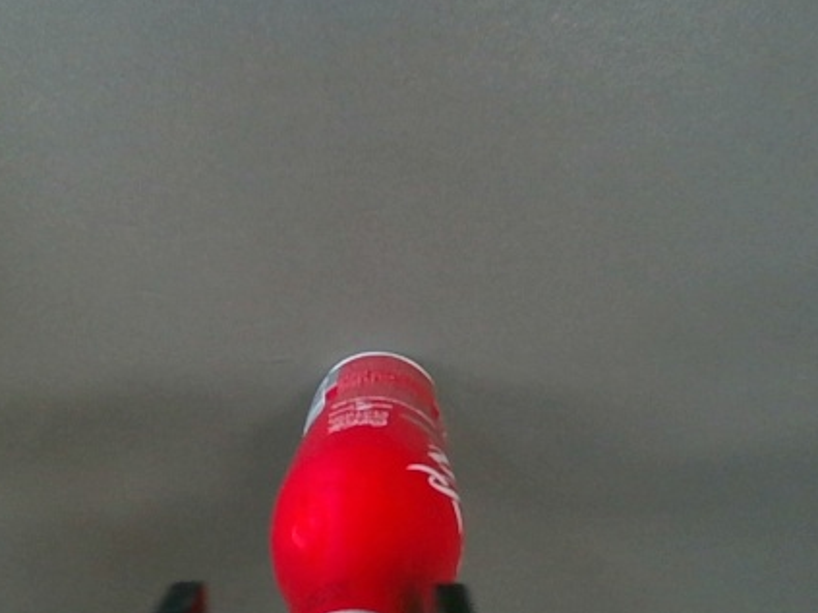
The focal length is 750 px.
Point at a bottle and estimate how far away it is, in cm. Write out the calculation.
Pixel: (366, 542)
Edge pixels: (277, 581), (451, 581)
Span in pixels = 451 - 277 = 174 px
True span: about 4.0 cm
Distance from the camera = focal length * true span / span in pixels = 750 * 4.0 / 174 = 17.2 cm
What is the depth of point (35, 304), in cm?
29.3
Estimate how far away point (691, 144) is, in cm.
27.3
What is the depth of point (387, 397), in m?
0.236
